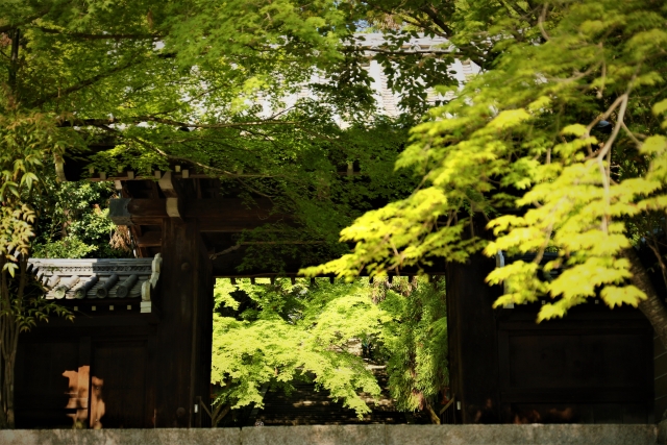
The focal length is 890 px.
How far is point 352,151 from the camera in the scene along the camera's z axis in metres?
11.4

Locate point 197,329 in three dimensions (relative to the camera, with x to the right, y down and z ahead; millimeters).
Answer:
(-2081, 1642, 13641)

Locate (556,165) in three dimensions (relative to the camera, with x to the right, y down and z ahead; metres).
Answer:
(1.82, -0.47, 7.28)

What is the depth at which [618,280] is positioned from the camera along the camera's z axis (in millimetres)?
6484

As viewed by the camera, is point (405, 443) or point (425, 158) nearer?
point (425, 158)

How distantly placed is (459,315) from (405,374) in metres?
10.3

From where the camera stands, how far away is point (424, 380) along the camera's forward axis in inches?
864

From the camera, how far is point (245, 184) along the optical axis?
41.1ft

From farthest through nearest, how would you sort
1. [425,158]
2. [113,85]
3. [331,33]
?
1. [113,85]
2. [331,33]
3. [425,158]

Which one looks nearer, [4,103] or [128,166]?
[4,103]

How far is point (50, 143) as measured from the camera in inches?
392

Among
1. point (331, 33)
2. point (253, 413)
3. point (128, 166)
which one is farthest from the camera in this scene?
point (253, 413)

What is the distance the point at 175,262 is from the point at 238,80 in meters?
3.90

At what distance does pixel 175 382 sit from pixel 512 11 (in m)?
7.04

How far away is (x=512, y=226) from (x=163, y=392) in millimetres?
7168

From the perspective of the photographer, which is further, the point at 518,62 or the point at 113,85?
the point at 113,85

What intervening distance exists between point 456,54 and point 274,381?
13.0 m

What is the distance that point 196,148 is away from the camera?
11.7 meters

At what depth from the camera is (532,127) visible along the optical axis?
7547 millimetres

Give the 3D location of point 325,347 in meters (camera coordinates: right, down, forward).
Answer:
(-0.18, 2.91, 20.77)

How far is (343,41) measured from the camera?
1102 centimetres

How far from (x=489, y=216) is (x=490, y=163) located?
18.7ft

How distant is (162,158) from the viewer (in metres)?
11.8
